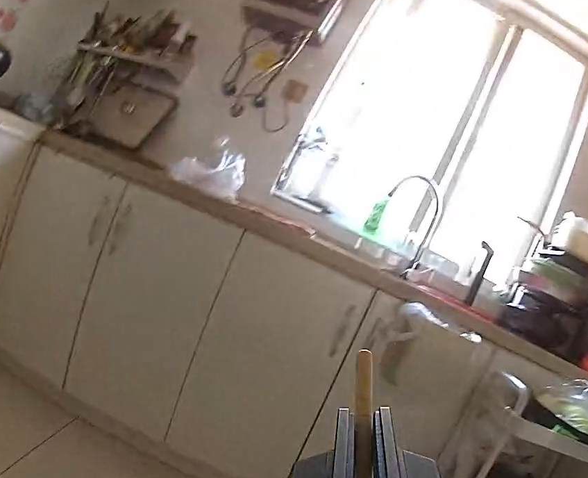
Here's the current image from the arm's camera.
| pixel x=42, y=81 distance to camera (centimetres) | 155.2 |
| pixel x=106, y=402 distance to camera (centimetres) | 113.2 |
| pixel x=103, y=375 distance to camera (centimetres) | 113.6 |
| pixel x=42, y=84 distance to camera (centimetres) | 155.6 |
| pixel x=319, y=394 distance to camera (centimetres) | 105.6 |
